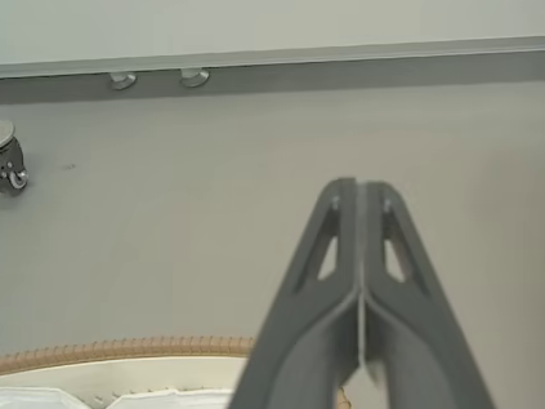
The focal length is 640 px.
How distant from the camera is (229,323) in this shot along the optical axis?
58.5cm

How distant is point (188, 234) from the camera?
26.29 inches

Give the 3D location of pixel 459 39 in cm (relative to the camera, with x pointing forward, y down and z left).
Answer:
(71.2, -19.5, -22.3)

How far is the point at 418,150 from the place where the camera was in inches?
27.21

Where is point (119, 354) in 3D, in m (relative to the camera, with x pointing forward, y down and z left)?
(0.430, 0.096, 0.097)

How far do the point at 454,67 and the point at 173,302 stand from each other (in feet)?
1.485

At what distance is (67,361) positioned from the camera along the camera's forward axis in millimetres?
435

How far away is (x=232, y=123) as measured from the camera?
0.778 m

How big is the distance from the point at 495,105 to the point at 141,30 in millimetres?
430

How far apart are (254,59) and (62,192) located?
27.1 centimetres

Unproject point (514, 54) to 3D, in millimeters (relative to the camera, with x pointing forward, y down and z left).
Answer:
(775, -193, -316)

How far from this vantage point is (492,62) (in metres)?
0.773

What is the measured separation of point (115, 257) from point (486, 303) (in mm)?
367

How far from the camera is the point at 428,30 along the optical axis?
0.706 metres

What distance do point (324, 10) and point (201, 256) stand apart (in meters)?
0.305

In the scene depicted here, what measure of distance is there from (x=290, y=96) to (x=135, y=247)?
0.897 ft

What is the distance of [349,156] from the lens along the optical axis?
704mm

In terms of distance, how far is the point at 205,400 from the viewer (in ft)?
1.455
